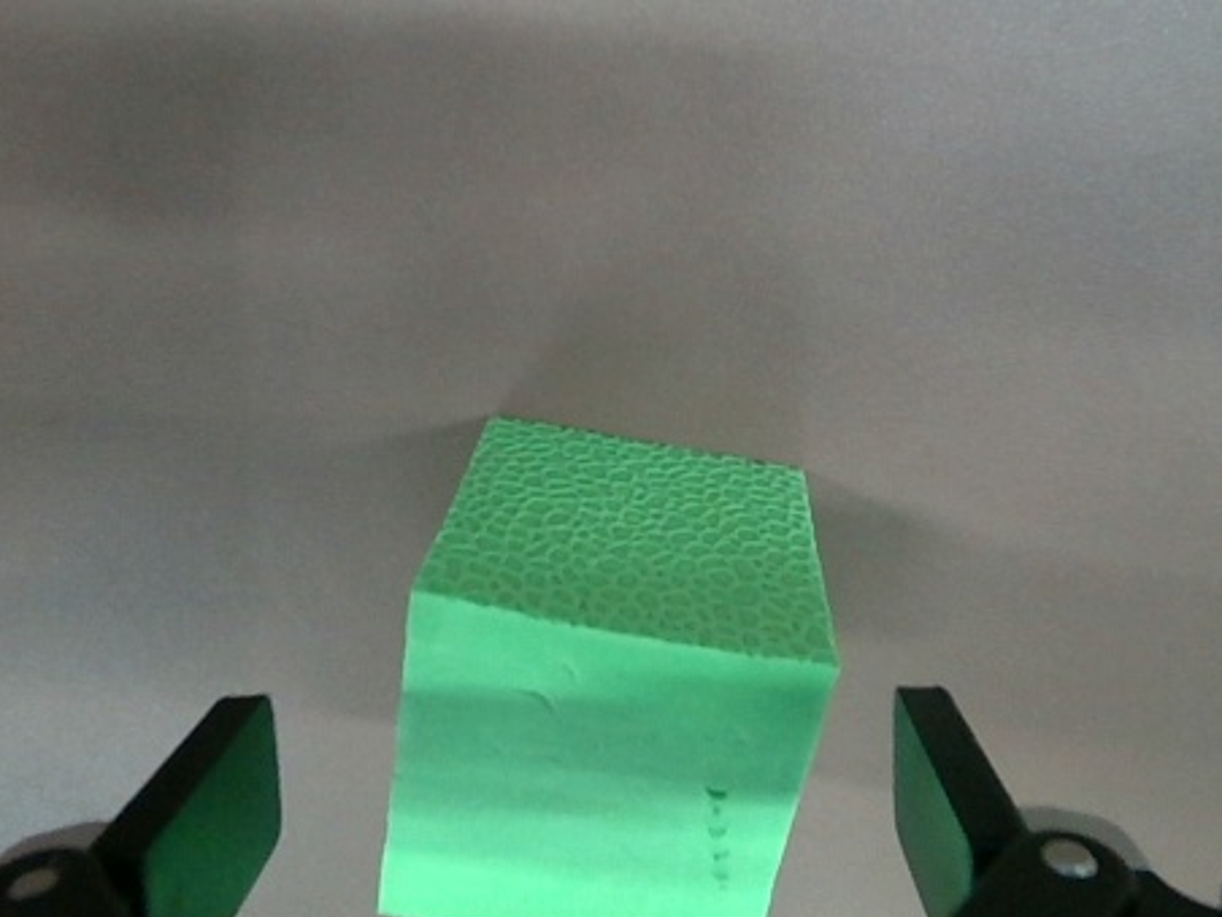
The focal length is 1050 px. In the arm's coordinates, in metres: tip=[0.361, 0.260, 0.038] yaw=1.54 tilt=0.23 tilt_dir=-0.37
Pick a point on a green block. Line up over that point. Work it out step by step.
Green block: pixel (617, 718)
Where the gripper would land: (586, 709)
Gap right in the picture ~ 0.007 m
Gap up in the picture ~ 0.011 m
Picture right, in the arm's axes = (cos(yaw), sin(yaw)) = (cos(1.54), sin(1.54)) = (0.031, 1.000)
Picture up, in the arm's axes = (-sin(yaw), cos(yaw)) = (-1.000, 0.031)
Move = gap right * picture right + gap up * picture up = 0.007 * (0.031, 1.000) + 0.011 * (-1.000, 0.031) = (-0.011, 0.007) m
Target = tip + move = (0.361, 0.260) + (-0.011, 0.007) = (0.350, 0.267) m
Length of the move = sqrt((-0.011)**2 + 0.007**2) = 0.013 m
Lined up before the move (within 0.02 m)? 0.013 < 0.02, so yes
